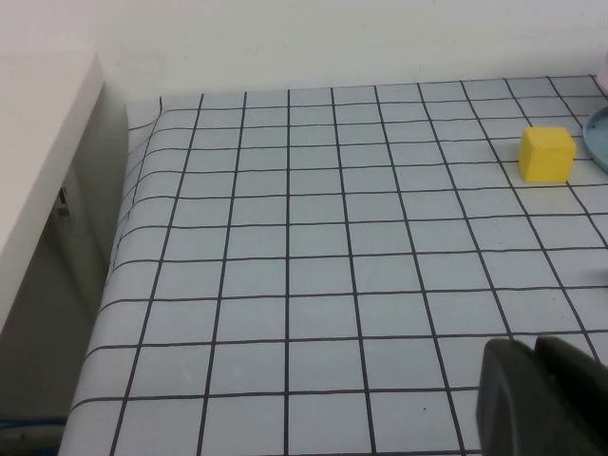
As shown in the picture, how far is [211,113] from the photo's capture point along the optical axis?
0.684 m

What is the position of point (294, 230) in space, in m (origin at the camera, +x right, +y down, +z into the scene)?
(-0.011, -0.003, 0.509)

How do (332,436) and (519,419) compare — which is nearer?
(519,419)

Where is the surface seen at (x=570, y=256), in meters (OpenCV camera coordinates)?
(0.215, 0.018, 0.474)

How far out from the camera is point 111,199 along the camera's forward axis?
82.2 centimetres

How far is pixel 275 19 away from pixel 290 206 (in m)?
0.260

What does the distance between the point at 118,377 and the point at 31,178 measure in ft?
0.710

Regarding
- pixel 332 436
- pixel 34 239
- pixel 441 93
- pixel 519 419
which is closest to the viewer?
pixel 519 419

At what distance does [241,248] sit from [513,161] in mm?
291

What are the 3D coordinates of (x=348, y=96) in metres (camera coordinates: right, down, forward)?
(0.051, -0.169, 0.709)

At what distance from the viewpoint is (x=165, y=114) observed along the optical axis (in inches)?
27.01

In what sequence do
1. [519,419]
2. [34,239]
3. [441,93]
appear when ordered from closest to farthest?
[519,419] < [34,239] < [441,93]

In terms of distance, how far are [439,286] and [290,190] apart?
18.0cm

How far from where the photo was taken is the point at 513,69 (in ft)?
2.364

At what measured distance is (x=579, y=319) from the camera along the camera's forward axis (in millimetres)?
423

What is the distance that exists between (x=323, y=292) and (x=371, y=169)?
0.180m

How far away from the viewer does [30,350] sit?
35.21 inches

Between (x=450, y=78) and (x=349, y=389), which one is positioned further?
(x=450, y=78)

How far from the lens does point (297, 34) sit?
26.86 inches

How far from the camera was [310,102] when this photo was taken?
0.701 m

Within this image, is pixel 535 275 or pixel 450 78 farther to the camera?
pixel 450 78

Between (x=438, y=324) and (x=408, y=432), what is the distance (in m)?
0.093

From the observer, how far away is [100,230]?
33.69 inches
